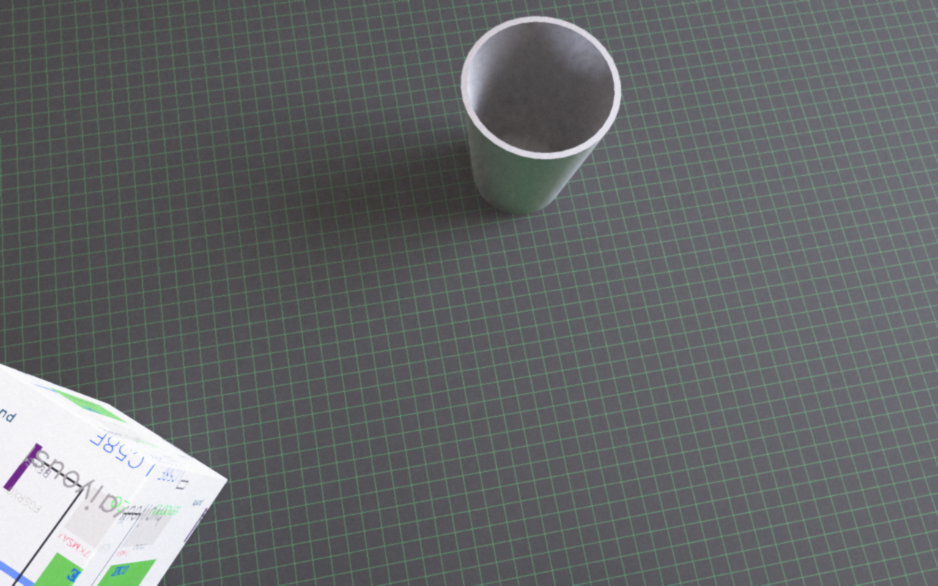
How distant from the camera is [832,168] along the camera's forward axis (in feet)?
1.579

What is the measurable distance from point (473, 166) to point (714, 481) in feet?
0.709

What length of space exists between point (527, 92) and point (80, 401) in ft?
0.903

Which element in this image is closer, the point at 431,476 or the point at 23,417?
the point at 23,417

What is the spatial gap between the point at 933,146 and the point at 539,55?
0.878 ft

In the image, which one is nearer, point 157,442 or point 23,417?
point 23,417

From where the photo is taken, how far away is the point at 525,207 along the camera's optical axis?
0.448 meters

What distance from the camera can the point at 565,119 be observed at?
44.0 cm

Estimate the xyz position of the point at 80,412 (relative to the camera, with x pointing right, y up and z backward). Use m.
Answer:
(-0.156, -0.048, -0.316)

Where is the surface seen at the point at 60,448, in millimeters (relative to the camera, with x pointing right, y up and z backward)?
(-157, -60, -301)

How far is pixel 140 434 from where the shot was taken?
0.368 metres

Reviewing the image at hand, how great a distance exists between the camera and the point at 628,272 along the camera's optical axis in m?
0.455

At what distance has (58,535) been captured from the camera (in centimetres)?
29.2

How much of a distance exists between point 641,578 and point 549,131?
0.252 m

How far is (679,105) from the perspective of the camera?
1.601ft

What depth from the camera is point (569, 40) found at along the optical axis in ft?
1.289

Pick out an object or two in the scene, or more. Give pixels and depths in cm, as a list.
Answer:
- cup (535, 108): 44.9 cm

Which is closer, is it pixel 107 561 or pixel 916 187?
pixel 107 561
